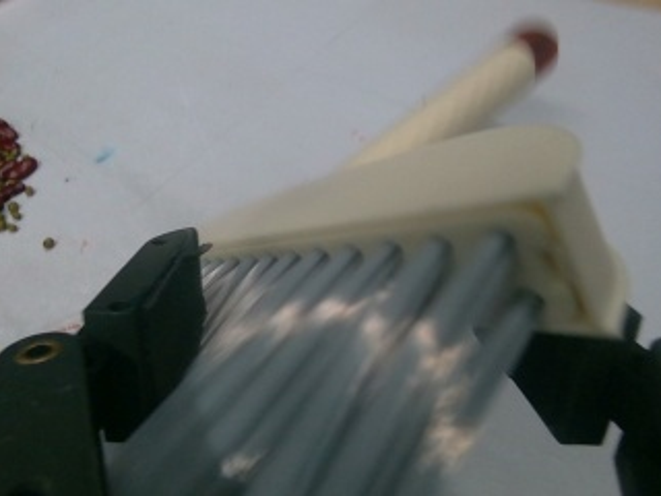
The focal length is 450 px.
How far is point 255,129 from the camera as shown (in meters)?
0.245

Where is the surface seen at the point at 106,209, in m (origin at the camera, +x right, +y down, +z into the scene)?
(-0.112, -0.019, 0.217)

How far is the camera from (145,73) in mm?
283

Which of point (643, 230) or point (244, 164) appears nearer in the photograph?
point (643, 230)

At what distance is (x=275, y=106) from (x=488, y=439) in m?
0.196

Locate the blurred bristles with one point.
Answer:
(352, 342)

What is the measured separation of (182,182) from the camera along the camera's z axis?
22.4 centimetres

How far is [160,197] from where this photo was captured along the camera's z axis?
8.63 inches

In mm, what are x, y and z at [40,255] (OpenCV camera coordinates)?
(-137, 3, 203)

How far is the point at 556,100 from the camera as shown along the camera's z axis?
0.243 metres

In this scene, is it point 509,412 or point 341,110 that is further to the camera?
point 341,110

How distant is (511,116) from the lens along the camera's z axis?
0.780 feet

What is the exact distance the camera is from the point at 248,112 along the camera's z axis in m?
0.253

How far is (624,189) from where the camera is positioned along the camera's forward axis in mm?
207

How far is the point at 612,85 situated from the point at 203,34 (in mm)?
253

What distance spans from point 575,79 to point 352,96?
121 millimetres

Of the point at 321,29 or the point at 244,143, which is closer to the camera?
the point at 244,143

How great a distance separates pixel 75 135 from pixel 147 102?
46 mm
